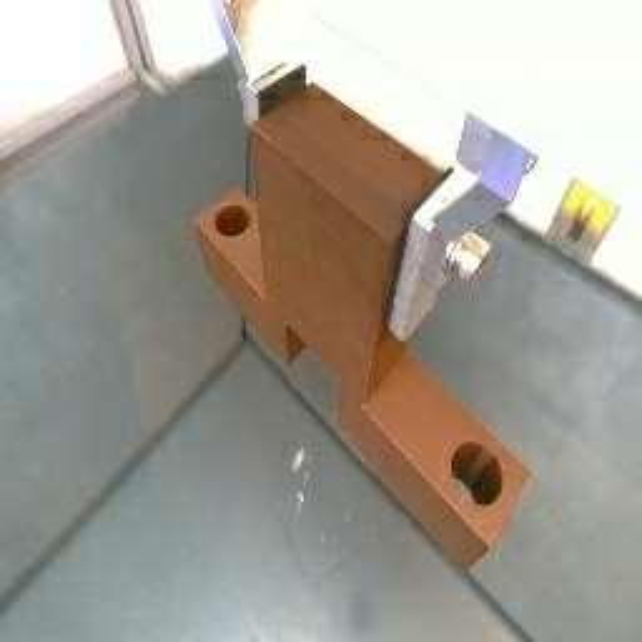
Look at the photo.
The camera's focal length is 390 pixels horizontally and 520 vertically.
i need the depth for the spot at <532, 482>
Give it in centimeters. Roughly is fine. 30 cm
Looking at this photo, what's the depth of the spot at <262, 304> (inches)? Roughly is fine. 8 in
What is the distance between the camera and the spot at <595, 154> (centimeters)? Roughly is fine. 6 cm
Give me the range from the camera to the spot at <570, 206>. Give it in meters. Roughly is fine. 0.26 m
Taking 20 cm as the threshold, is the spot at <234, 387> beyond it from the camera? yes
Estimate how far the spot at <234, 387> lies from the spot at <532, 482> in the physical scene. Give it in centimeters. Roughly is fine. 28 cm
